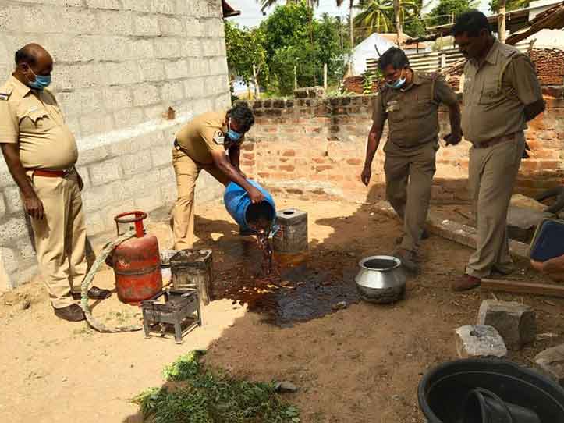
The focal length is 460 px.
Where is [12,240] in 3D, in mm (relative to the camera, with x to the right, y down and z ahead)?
(-2413, 261, 4103)

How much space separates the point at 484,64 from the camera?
137 inches

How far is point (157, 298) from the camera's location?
11.8 feet

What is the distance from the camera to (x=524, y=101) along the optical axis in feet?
11.0

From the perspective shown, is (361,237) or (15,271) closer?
(15,271)

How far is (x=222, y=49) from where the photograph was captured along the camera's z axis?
7052 millimetres

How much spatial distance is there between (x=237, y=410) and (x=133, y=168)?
384 cm

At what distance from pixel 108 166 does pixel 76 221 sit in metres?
1.38

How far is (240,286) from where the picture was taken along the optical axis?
4337 mm

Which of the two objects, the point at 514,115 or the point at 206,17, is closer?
the point at 514,115

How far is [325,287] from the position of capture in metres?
4.23

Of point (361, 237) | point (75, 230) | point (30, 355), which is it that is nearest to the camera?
point (30, 355)

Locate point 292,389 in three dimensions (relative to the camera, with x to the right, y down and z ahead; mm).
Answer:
(59, 1044, 2702)

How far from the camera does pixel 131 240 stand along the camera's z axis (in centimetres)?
389

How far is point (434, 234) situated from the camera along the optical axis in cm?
520

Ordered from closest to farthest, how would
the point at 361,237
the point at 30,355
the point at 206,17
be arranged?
the point at 30,355
the point at 361,237
the point at 206,17

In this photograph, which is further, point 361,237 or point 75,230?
point 361,237

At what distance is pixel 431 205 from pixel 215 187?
3.22 meters

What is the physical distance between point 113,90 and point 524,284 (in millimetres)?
4560

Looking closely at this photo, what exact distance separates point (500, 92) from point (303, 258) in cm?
250

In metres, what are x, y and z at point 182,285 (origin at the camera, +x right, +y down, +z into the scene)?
(-0.83, 0.62, 3.88)

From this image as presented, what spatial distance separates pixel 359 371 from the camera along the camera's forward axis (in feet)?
9.46

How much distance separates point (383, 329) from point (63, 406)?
7.03 ft
